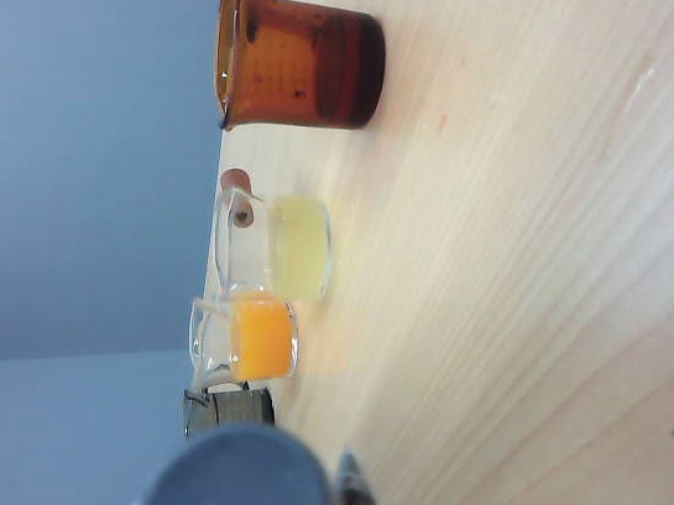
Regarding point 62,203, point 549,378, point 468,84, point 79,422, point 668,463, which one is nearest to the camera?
point 668,463

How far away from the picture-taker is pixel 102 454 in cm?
244.6

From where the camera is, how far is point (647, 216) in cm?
11.3

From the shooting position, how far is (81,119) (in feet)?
5.856

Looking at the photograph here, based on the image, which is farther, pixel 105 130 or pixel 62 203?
pixel 62 203

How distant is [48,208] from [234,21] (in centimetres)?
208.2

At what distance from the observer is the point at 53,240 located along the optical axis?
2.153 m

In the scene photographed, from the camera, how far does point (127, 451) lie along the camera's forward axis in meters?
2.483

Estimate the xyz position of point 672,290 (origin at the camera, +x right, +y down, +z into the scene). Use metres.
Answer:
(0.064, 0.007, 0.107)

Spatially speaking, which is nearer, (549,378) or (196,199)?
(549,378)

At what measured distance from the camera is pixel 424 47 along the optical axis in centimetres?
20.0

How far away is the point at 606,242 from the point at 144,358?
115.52 inches

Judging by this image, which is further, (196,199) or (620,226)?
(196,199)

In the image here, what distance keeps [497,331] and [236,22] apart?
144 mm

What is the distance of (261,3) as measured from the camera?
0.704 feet

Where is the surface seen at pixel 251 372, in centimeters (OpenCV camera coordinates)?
(-5.4, 7.6, 35.7)

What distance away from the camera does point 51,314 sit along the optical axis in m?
2.461

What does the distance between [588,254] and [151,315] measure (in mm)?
2669

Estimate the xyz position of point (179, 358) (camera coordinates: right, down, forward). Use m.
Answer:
(-0.796, 0.539, 2.867)

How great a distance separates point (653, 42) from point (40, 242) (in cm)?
236.0

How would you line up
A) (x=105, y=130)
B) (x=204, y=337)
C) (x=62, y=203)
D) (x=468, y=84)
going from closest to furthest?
(x=468, y=84) < (x=204, y=337) < (x=105, y=130) < (x=62, y=203)

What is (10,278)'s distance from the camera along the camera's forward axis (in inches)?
88.70

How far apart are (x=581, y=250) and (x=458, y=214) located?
0.054 meters
